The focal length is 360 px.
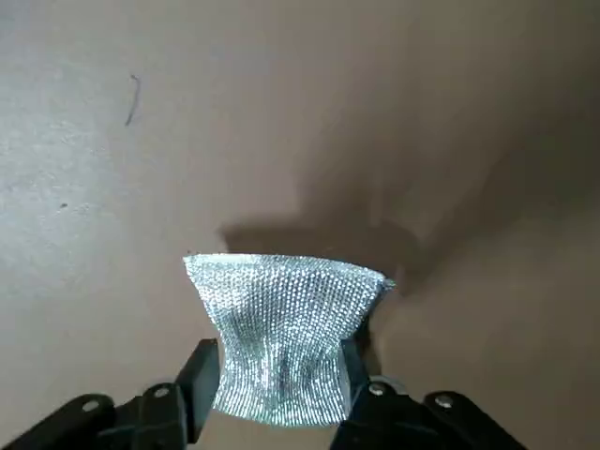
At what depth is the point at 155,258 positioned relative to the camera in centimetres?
17.4

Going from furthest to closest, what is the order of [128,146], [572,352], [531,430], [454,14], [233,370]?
[531,430] > [572,352] > [233,370] > [128,146] > [454,14]

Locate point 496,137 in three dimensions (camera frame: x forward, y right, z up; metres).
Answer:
(0.147, 0.079, 0.036)

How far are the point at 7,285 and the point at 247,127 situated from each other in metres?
0.15

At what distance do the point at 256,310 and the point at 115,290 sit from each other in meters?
0.08

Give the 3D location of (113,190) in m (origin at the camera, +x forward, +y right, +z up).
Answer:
(0.159, -0.082, 0.016)

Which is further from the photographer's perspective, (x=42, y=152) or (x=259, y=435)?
(x=259, y=435)

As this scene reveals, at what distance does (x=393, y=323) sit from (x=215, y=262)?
98mm

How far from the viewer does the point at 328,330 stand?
0.17m

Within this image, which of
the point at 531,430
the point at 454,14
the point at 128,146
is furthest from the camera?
the point at 531,430

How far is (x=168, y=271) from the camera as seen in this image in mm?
177

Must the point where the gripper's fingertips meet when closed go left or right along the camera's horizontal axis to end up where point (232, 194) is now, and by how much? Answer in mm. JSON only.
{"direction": "left", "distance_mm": 22}

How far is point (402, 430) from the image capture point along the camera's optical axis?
0.09 m

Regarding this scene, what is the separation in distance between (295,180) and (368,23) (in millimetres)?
65

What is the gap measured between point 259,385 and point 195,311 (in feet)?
0.16

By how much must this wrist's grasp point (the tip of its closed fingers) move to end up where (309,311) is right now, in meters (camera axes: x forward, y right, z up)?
(0.009, 0.012, 0.016)

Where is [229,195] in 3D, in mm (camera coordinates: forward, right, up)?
(159, -31, 14)

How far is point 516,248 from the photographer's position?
0.17 meters

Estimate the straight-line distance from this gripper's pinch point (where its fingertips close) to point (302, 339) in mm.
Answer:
18

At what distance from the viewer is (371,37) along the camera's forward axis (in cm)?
13.1

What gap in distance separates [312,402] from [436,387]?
7.9 cm

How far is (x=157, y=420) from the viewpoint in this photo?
0.288 feet

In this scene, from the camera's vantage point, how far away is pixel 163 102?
142mm

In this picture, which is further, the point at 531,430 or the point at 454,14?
the point at 531,430

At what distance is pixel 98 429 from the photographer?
3.80 inches

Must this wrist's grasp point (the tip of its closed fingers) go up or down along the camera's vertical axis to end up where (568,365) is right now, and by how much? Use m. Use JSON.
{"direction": "down", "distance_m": 0.023}

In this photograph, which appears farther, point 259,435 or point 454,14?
point 259,435
